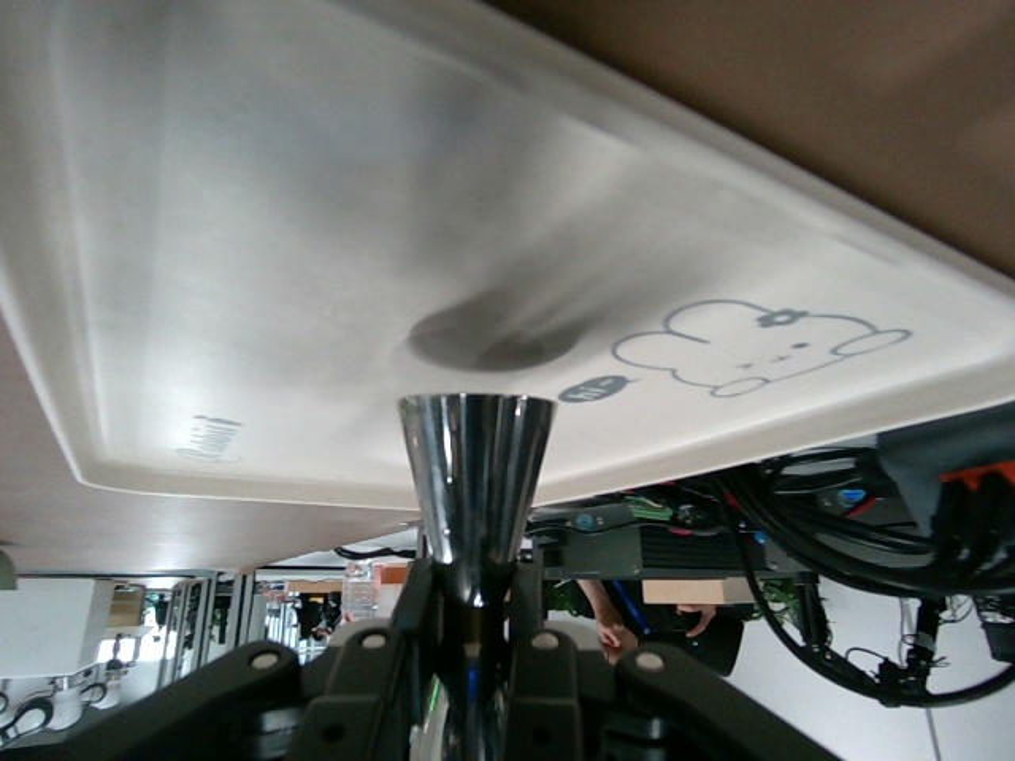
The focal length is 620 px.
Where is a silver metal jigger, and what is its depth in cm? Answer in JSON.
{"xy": [478, 444], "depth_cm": 14.3}
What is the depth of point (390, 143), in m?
0.085
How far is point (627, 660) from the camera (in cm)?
11.1
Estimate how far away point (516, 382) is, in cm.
18.3
